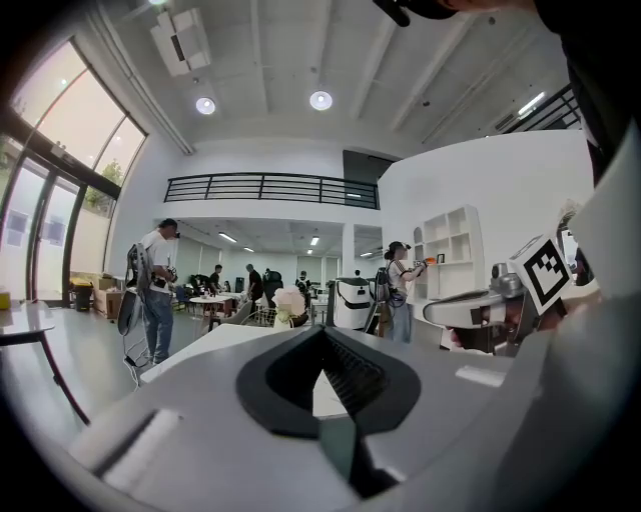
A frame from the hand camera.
**Could you estimate how far the flowers at (x=291, y=301) is from the camera?**
Its depth is about 1.7 feet.

**From where this photo was taken, how far away is point (x=355, y=182)?**
I'd estimate 12.8 feet.

**Point (x=426, y=147) vs point (x=337, y=204): is the first one nearer the camera? Write 1 for yes and 0 for no.**
0

